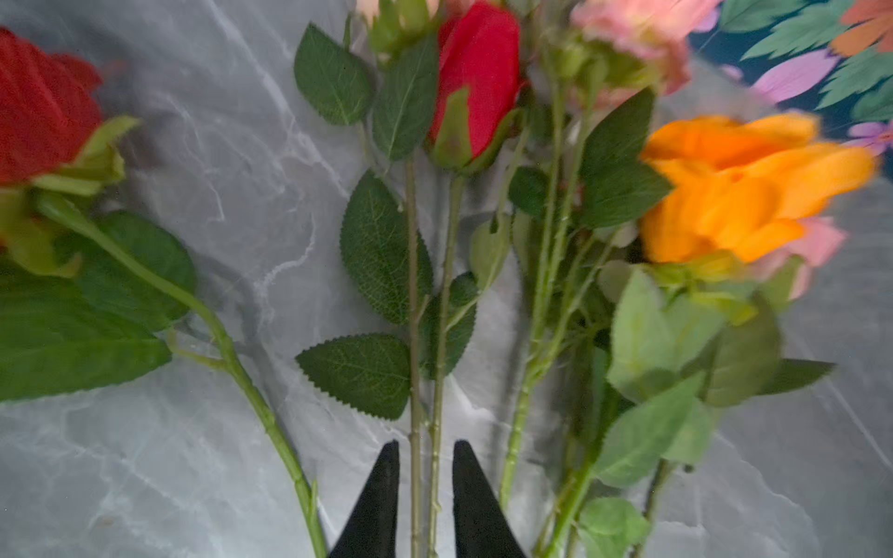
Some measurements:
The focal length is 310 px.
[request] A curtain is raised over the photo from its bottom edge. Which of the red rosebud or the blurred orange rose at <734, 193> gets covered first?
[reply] the blurred orange rose
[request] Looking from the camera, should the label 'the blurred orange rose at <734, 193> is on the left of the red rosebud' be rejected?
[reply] yes
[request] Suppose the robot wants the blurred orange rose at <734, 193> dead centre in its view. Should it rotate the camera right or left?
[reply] right
